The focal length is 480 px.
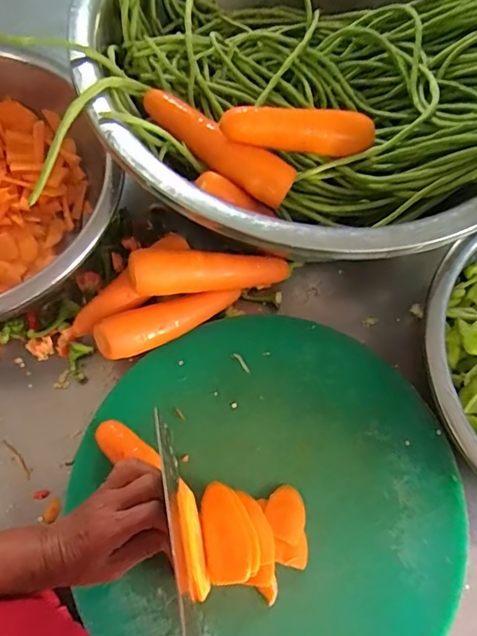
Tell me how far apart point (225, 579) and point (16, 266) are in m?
0.433

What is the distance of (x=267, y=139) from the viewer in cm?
51.3

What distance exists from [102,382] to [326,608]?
34.4 centimetres

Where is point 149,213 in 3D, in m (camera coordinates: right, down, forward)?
(-0.118, -0.138, 0.638)

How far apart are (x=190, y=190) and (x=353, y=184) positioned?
212 millimetres

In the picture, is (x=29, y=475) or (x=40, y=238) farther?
(x=40, y=238)

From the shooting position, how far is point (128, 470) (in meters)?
0.453

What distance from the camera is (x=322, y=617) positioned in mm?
485

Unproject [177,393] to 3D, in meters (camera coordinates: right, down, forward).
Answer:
(-0.069, 0.086, 0.547)

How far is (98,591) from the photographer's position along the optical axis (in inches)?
18.45

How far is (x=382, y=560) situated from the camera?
19.73 inches

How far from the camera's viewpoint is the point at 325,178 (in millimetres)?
569

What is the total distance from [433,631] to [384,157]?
1.627 feet

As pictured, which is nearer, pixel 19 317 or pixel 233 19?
pixel 19 317

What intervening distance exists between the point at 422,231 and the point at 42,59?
1.585 feet

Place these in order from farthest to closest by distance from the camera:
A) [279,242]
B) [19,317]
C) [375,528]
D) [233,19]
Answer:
[233,19]
[19,317]
[375,528]
[279,242]

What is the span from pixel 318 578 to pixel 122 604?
198mm

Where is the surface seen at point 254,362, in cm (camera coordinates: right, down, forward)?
(1.8, 5.2, 56.3)

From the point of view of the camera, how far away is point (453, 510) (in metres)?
0.513

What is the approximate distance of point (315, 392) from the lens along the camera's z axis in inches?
22.04

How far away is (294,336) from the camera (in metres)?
0.577

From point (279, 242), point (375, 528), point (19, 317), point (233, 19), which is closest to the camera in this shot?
point (279, 242)
